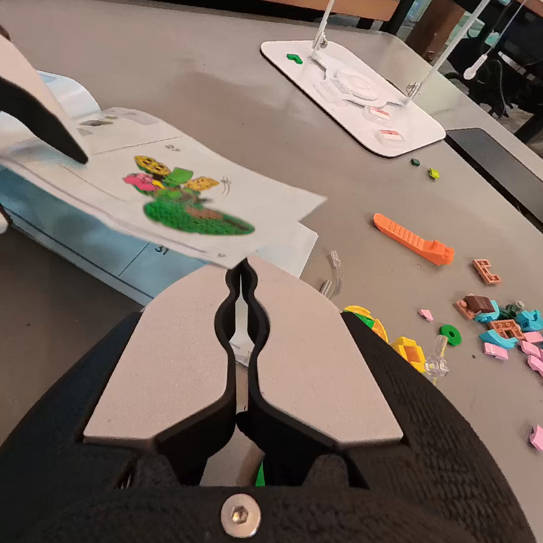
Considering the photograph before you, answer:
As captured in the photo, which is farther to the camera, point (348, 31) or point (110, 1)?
point (348, 31)

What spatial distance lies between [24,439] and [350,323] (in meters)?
0.077

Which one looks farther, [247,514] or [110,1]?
[110,1]

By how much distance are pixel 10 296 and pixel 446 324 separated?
27.8 centimetres

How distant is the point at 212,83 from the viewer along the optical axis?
34.9 centimetres

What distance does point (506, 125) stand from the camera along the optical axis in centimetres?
209.9

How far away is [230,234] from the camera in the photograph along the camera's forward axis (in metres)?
0.140

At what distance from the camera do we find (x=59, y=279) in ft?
0.583

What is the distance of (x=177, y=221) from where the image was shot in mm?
141

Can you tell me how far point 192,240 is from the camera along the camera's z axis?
13.0 cm

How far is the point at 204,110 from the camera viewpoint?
0.317 m

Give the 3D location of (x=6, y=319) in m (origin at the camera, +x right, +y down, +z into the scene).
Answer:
(-0.132, 0.024, 0.157)

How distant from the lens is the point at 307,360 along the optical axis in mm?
82

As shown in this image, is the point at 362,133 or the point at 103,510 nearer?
the point at 103,510

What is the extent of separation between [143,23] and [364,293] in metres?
0.376

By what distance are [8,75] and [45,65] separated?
0.615 feet

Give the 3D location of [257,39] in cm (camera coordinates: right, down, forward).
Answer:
(-2.0, -29.9, 44.6)

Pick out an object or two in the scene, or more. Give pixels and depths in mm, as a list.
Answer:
- pale blue page (84, 238): 196 mm
- orange plastic brick separator (413, 240): 302 mm
